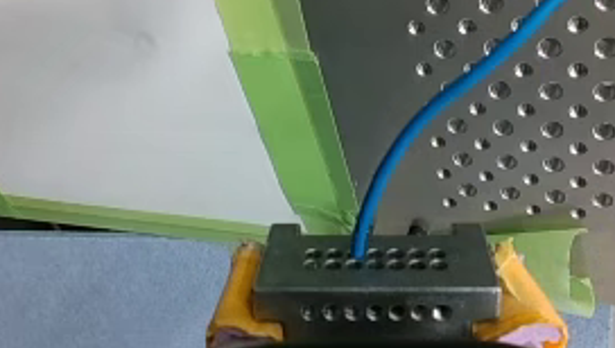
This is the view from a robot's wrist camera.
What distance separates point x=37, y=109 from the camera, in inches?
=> About 16.3 in
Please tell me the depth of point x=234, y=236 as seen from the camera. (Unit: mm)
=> About 434 mm
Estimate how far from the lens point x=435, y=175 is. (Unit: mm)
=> About 321 mm
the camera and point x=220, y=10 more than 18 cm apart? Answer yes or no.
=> Yes
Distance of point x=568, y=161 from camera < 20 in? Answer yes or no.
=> Yes
